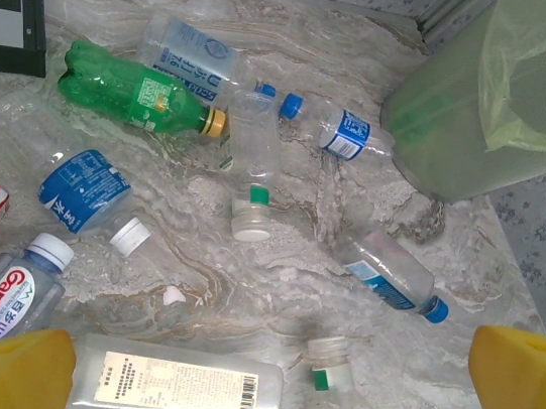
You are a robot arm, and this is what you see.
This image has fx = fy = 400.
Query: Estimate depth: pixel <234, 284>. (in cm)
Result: 41.4 cm.
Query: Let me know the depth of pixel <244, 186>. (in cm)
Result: 41.0 cm.
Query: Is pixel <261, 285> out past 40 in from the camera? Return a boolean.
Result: False
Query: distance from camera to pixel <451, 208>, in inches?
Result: 25.0 in.
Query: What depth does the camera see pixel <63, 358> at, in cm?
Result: 8.9 cm.
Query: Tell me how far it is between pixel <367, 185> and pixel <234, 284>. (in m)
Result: 0.253 m.
